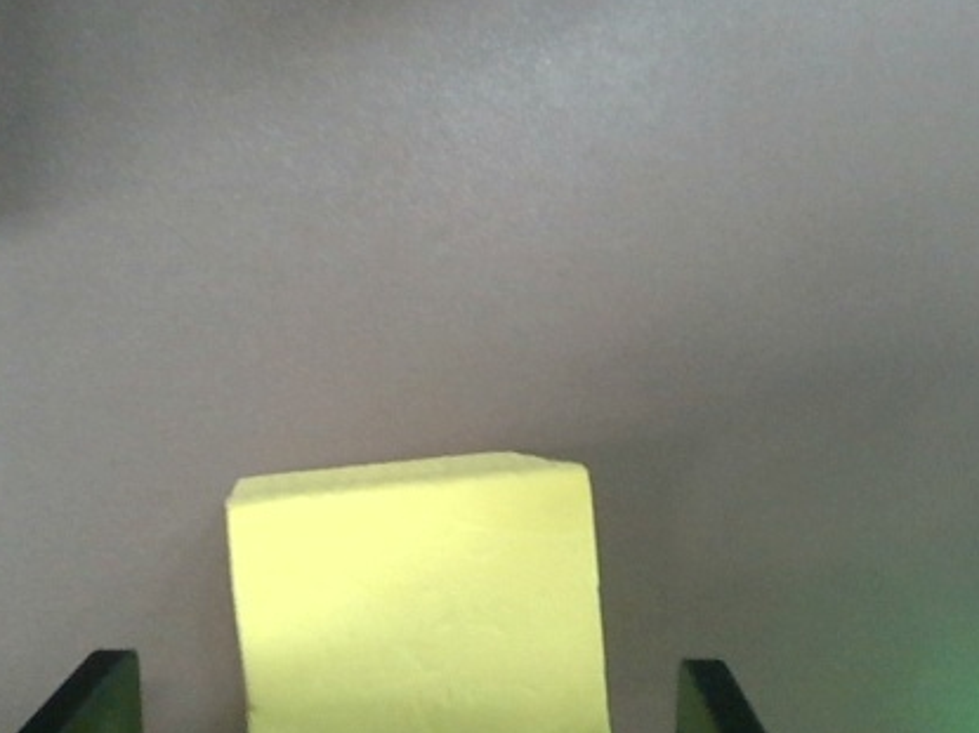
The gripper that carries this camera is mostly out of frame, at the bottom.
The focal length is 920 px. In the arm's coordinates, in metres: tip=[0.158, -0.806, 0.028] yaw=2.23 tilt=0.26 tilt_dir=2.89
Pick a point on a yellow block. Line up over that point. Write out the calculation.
Yellow block: at (416, 597)
Spot straight below the gripper: (409, 705)
Offset right in the picture ~ -0.002 m
Offset up in the picture ~ 0.023 m
Picture right, in the arm's axes = (cos(yaw), sin(yaw)) = (cos(2.23), sin(2.23)) = (-0.612, 0.790)
Picture up, in the arm's axes = (-sin(yaw), cos(yaw)) = (-0.790, -0.612)
Move = offset right * picture right + offset up * picture up = -0.002 * (-0.612, 0.790) + 0.023 * (-0.790, -0.612) = (-0.017, -0.016) m
Goal = tip + move = (0.158, -0.806) + (-0.017, -0.016) = (0.141, -0.822) m
Length of the move = sqrt((-0.017)**2 + (-0.016)**2) = 0.023 m
Lined up before the move (within 0.02 m)? 0.023 >= 0.02, so no
